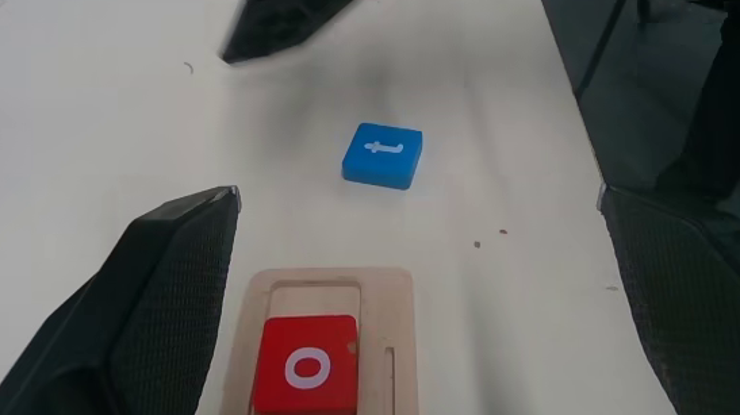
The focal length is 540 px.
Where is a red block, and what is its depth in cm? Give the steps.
Pixel: (306, 361)
Opposite edges: (257, 367), (356, 367)
Size in pixels = 356 - 257 = 99 px
Physical size ≈ 3.1 cm
Depth = focal length * physical size / size in pixels = 540 * 3.1 / 99 = 16.9 cm
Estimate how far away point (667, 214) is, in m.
0.082
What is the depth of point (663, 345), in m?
0.083
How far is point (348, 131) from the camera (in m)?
0.263
